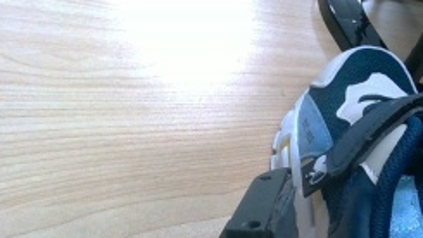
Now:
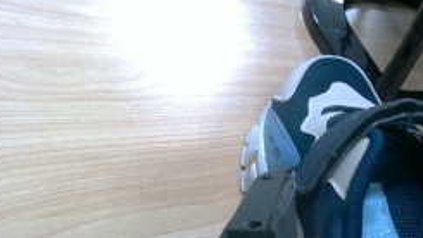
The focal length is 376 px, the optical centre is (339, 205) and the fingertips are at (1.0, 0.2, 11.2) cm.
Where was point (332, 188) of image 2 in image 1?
[364, 172]
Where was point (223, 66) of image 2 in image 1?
[236, 55]
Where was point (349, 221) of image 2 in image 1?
[379, 207]
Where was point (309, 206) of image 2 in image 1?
[338, 189]
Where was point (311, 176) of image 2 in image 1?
[343, 159]
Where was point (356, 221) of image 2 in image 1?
[386, 207]
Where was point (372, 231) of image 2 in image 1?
[400, 224]
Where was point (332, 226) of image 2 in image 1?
[360, 211]
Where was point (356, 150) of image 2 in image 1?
[392, 136]
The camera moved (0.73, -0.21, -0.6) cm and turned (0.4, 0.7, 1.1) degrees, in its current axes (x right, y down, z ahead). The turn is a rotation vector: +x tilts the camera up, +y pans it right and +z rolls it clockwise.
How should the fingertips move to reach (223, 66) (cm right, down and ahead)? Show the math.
Same point in image 1: (236, 55)
Lens distortion: small
Corrected for the turn = (236, 55) rotated by (-0.4, -0.7, -1.1) degrees = (228, 60)
Disparity in y = 60 - 66 = -6 px, too small to triangulate
Depth ~ 26.4 cm
Right of the camera ~ -8.2 cm
Down from the camera ~ -9.9 cm
Offset = (right, down, depth) - fingertips = (-8.2, -9.9, 26.4) - (1.0, 0.2, 11.2) = (-9.2, -10.1, 15.2) cm
If I closed now, would that point be between the fingertips? no
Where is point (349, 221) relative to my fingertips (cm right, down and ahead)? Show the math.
Same point in image 1: (379, 207)
Lens distortion: small
Corrected for the turn = (379, 207) rotated by (-0.4, -0.7, -1.1) degrees = (374, 209)
Disparity in x = 374 - 349 = 25 px
Pixels from centre = 374 - 339 = 35 px
Depth = (focal length * move right - pixels from centre * move ahead) / disparity = (376 * 0.73 - 35 * (-0.6)) / 25 = (274.48 - (-21)) / 25 = 295.48 / 25 = 11.8 cm
Right of the camera = (x - centre x) * depth / focal length = (349 - 339) * 11.8 / 376 = 0.3 cm
Down from the camera = (y - centre y) * depth / focal length = (221 - 205) * 11.8 / 376 = 0.5 cm
Offset = (right, down, depth) - fingertips = (0.3, 0.5, 11.8) - (1.0, 0.2, 11.2) = (-0.7, 0.3, 0.6) cm
If I closed now, would that point be between the fingertips? maybe
